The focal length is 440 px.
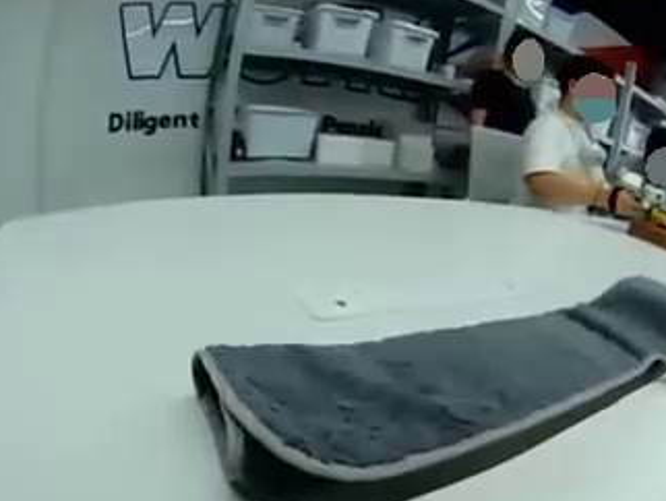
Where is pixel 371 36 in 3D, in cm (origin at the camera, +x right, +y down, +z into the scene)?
(14.6, -117.8, 219.9)

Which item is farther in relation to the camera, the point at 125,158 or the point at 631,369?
the point at 125,158

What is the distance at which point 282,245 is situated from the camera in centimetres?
58.6

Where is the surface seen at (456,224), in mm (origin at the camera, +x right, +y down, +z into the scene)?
(241, -55, 849)

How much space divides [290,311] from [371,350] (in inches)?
4.64

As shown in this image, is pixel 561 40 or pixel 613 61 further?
pixel 613 61

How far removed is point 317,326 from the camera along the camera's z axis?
0.359 metres

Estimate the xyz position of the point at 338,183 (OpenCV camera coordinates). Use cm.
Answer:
(2.3, -42.9, 279.3)

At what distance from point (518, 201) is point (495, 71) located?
0.882m

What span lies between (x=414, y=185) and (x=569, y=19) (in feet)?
5.627

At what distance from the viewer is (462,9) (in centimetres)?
240.0

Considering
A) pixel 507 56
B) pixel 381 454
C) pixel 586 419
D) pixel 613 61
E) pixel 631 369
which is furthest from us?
pixel 613 61

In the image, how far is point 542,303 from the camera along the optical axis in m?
0.457

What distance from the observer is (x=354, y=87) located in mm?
2727

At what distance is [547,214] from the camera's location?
121.0 cm

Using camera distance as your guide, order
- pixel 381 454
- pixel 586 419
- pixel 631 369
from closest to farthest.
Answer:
pixel 381 454 < pixel 586 419 < pixel 631 369

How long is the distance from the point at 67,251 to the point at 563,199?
55.54 inches

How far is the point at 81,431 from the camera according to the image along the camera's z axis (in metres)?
0.210

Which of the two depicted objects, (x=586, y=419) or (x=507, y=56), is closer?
(x=586, y=419)

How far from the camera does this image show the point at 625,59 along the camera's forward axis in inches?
138.47

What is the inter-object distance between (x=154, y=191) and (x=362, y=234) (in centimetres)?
205.1

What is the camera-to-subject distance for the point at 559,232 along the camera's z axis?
3.110 feet

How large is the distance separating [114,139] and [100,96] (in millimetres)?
272
